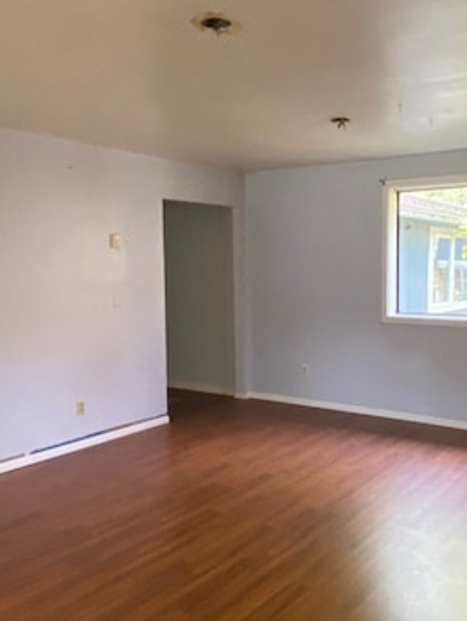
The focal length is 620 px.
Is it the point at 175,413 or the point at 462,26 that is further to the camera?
the point at 175,413

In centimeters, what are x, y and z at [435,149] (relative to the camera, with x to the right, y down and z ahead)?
(176, -138, 516)

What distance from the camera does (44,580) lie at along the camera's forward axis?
3086 millimetres

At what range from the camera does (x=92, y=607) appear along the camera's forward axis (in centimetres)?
280

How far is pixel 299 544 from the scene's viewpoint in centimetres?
327

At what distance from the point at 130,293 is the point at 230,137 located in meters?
1.73

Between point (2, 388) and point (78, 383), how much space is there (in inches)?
26.0

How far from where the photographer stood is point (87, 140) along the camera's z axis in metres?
5.07

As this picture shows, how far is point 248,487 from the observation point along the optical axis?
4193mm

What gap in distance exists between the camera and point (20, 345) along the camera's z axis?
193 inches

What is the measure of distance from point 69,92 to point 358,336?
343 centimetres

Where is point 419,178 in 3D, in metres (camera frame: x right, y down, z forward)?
(1.69, -1.18, 5.39)

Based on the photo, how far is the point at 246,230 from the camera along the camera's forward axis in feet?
21.8

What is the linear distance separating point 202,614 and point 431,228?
13.1 feet

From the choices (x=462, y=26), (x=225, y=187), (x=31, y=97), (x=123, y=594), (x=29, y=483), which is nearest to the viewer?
(x=462, y=26)

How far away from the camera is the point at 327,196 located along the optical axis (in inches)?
237

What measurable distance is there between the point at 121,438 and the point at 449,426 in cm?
290

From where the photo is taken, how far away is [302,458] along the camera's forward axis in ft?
15.6

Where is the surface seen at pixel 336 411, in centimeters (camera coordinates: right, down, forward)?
(107, 102, 609)

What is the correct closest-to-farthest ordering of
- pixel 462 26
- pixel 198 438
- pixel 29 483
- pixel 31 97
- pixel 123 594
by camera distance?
pixel 462 26, pixel 123 594, pixel 31 97, pixel 29 483, pixel 198 438

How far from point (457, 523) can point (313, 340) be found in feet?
9.96

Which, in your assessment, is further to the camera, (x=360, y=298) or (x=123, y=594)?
(x=360, y=298)

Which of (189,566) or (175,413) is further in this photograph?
(175,413)
